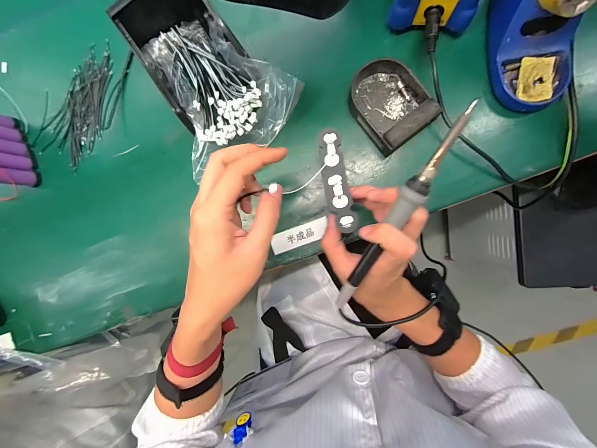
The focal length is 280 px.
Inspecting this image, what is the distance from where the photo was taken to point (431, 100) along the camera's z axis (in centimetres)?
32.6

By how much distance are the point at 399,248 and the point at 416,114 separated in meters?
0.18

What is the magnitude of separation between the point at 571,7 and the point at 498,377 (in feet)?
1.30

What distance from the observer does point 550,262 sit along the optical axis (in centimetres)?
63.3

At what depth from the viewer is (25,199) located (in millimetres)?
424

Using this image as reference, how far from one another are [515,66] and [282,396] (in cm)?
49.7

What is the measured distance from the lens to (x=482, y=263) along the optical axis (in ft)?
4.77

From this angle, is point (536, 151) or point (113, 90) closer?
point (536, 151)

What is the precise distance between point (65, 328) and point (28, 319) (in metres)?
0.06

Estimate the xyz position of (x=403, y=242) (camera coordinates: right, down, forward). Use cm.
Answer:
(8.4, 1.4, 22.4)

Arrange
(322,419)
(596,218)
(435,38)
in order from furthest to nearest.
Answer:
(596,218) > (435,38) > (322,419)

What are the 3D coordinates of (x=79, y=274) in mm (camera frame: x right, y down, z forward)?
(-324, 75, 417)

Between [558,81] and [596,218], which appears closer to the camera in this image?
[558,81]

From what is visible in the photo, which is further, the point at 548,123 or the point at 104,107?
the point at 104,107

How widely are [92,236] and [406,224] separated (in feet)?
1.42

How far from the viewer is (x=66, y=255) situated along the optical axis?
419 mm

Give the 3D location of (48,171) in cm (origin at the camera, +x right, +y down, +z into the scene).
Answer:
(-37.1, -7.8, 41.9)

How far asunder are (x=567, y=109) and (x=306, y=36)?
332 millimetres

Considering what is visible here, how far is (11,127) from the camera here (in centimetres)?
40.6

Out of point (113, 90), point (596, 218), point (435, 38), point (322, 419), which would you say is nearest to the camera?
point (322, 419)

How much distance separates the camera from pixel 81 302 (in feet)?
1.37

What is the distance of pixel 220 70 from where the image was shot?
0.35 metres

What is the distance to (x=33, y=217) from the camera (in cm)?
42.6
